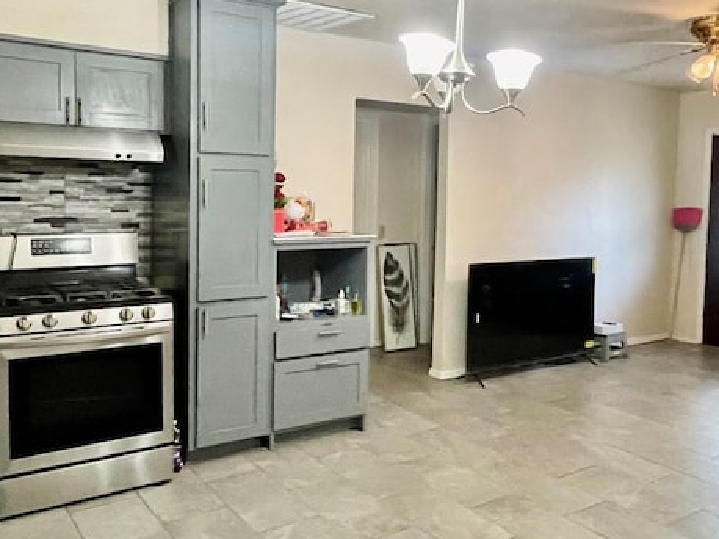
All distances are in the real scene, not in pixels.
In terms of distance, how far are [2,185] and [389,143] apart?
3292mm

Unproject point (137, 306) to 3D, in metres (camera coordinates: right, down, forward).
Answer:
(-1.03, 0.17, 3.28)

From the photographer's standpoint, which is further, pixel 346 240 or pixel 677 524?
pixel 346 240

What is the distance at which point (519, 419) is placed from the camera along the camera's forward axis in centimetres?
436

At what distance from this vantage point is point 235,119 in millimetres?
3543

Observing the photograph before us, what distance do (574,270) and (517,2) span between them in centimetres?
254

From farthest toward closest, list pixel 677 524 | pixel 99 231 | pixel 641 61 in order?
pixel 641 61
pixel 99 231
pixel 677 524

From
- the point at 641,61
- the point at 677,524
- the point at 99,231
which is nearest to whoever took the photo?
the point at 677,524

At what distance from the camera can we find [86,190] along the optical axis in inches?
146

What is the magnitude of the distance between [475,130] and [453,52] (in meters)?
2.91

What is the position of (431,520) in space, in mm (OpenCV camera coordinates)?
(313, 1079, 3048)

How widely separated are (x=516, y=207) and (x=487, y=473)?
8.37 feet

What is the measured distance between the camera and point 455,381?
16.9ft

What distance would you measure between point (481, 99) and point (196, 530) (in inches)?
143

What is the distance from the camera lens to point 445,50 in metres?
2.33

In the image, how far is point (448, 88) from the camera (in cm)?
246

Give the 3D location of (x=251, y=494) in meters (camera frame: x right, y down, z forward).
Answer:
(-0.49, 1.03, 3.30)

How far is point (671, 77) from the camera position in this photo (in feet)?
18.7

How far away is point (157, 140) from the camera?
3.56 meters

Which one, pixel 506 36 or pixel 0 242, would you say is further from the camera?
pixel 506 36

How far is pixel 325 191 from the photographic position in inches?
179

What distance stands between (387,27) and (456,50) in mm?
2063

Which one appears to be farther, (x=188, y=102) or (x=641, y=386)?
(x=641, y=386)
